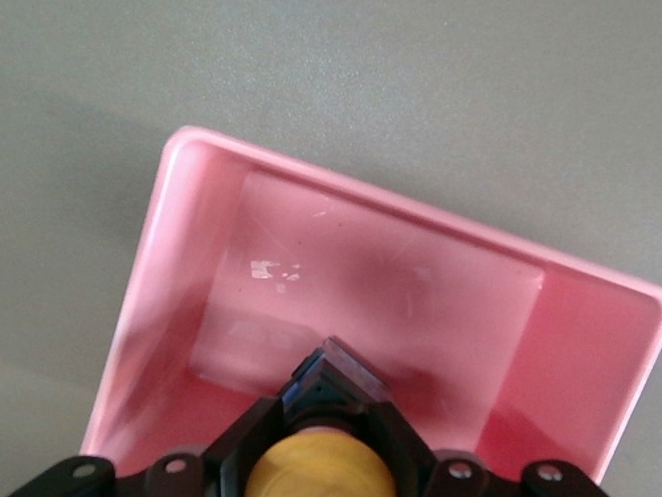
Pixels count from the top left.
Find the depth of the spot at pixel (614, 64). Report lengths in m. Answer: Roughly 0.189 metres.
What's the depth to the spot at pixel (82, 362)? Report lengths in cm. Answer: Roughly 21.7 centimetres.
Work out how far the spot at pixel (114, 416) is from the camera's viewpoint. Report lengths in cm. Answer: Roughly 15.1 centimetres.
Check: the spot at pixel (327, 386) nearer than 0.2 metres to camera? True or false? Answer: True.
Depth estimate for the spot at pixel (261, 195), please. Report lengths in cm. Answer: Roughly 20.0 centimetres.
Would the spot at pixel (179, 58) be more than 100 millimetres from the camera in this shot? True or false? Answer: True.
